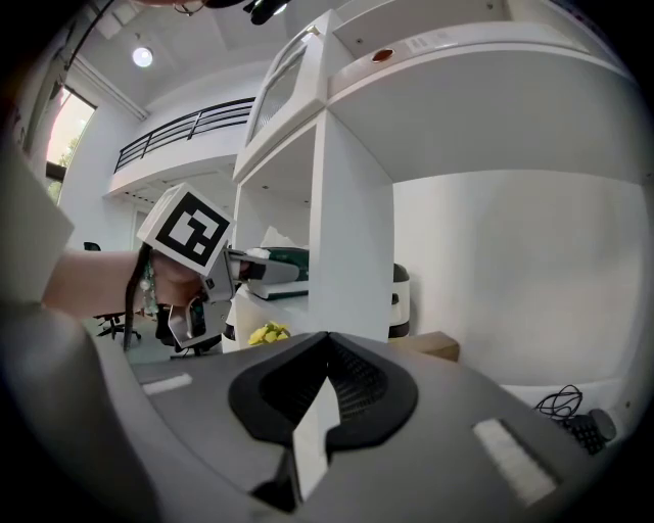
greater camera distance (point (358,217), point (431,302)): point (431,302)
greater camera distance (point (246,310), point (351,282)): point (246,310)
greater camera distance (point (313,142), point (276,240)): point (276,240)
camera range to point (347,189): 173 millimetres
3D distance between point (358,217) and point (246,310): 323 millimetres
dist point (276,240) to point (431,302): 1040 millimetres
